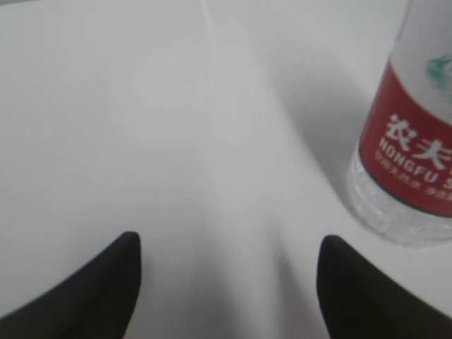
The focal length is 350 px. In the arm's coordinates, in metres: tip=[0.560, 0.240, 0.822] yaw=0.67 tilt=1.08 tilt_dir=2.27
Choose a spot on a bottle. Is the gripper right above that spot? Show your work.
Bottle: at (399, 176)
Going straight down, the gripper lands at: (237, 300)
Error right in the image ~ 0.066 m
Error up in the image ~ 0.030 m
Image right, in the arm's axes = (cos(yaw), sin(yaw)) = (cos(0.67), sin(0.67)) = (0.784, 0.621)
Image up, in the arm's axes = (-sin(yaw), cos(yaw)) = (-0.621, 0.784)
Move = error right * image right + error up * image up = 0.066 * (0.784, 0.621) + 0.030 * (-0.621, 0.784) = (0.033, 0.065) m
Goal = tip + move = (0.560, 0.240) + (0.033, 0.065) = (0.593, 0.305) m
Length of the move = sqrt(0.033**2 + 0.065**2) = 0.073 m
Lined up (within 0.02 m)? 0.073 >= 0.02, so no
